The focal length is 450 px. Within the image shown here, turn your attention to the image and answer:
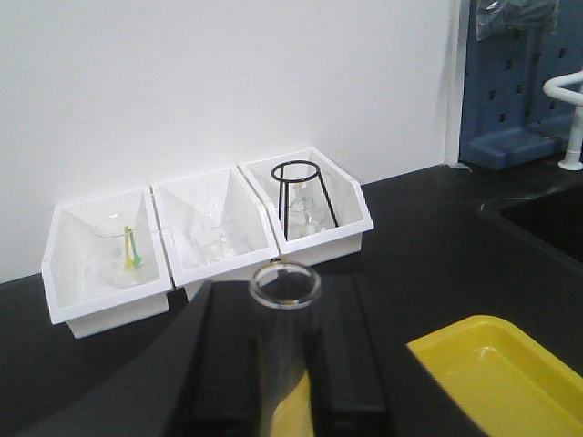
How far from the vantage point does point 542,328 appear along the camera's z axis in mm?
565

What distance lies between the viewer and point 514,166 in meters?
0.943

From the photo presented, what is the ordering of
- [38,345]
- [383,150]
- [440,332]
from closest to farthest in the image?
[440,332]
[38,345]
[383,150]

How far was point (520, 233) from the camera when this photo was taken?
747mm

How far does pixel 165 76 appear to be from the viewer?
2.387 ft

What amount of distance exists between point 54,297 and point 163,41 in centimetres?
40.9

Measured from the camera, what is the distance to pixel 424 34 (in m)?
0.861

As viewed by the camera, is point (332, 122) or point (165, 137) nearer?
point (165, 137)

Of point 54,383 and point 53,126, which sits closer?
point 54,383

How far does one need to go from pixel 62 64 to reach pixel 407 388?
2.384 feet

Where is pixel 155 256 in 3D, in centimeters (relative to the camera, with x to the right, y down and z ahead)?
(-17.8, 7.9, 62.5)

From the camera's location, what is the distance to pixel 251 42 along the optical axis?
29.67 inches

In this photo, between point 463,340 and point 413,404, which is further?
point 463,340

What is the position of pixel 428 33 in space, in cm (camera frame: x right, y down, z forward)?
(27.6, -31.7, 86.3)

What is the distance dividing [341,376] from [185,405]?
0.027 metres

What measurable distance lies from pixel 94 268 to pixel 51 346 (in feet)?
0.499

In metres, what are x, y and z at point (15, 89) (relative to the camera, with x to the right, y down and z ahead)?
(-0.394, -0.161, 0.662)

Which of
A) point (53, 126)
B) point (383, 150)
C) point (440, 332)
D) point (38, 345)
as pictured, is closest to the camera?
point (440, 332)

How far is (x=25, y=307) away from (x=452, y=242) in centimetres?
68.8

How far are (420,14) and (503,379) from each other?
2.101ft

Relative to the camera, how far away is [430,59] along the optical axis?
2.913 feet

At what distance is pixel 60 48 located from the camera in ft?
2.169

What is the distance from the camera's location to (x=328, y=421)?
0.074 meters
